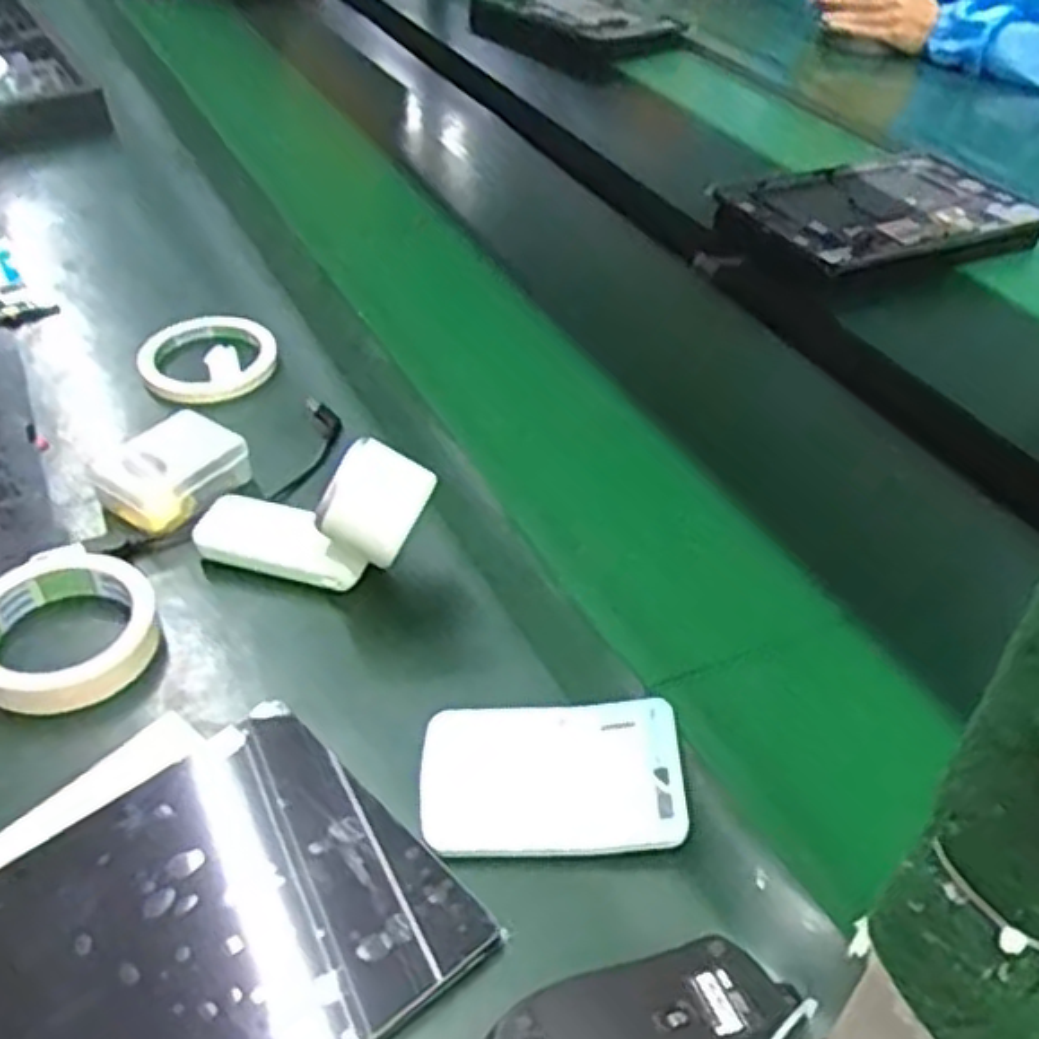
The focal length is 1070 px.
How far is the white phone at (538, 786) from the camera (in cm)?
48.9
